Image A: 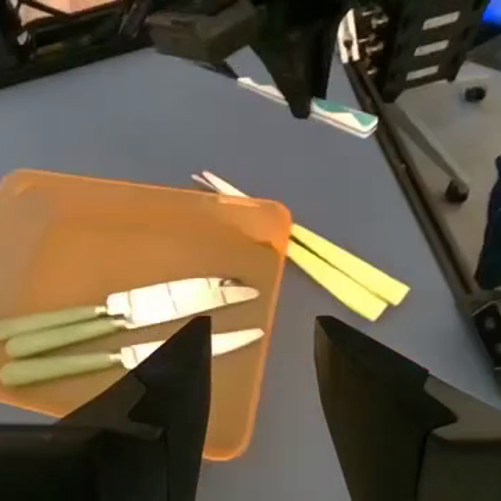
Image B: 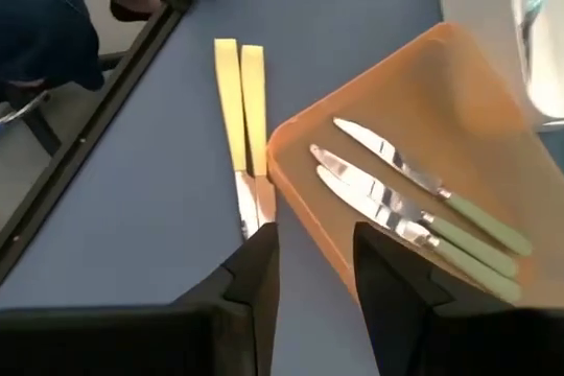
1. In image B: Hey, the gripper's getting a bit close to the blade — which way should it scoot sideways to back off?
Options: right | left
left
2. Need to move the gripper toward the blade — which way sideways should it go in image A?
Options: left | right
left
